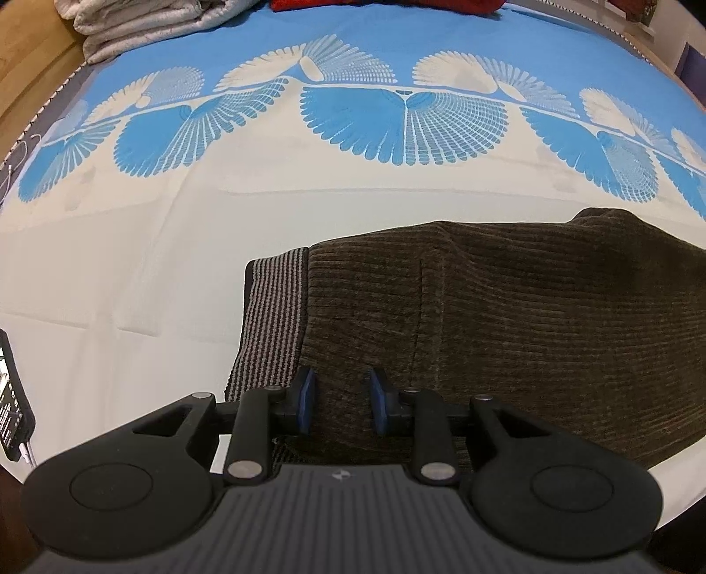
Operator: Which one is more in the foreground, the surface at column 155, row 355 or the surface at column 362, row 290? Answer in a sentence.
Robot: Checking the surface at column 155, row 355 against the surface at column 362, row 290, the one with less depth is the surface at column 362, row 290.
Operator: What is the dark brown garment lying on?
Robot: It is lying on a white and blue patterned sheet.
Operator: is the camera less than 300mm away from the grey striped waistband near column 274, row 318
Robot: Yes.
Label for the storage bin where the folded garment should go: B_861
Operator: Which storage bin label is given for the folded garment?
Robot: The folded garment should go in the bin labelled B_861.
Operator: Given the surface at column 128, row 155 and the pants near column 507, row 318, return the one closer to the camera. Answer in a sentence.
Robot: The surface at column 128, row 155 and the pants near column 507, row 318 differ in depth, and the closer of them is the pants near column 507, row 318.
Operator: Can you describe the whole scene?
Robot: A dark brown ribbed garment lies folded on a bed covered with a white and blue sheet. Folded bedding and something red are at the far side, and a phone-like device with a cable is at the left edge. A black gripper with two fingers reaches in from the bottom.
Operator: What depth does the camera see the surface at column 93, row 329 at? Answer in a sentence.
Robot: Looking through the camera, the surface at column 93, row 329 is about 251mm away.
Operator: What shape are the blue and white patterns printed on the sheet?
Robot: Fan-like, with scalloped edges
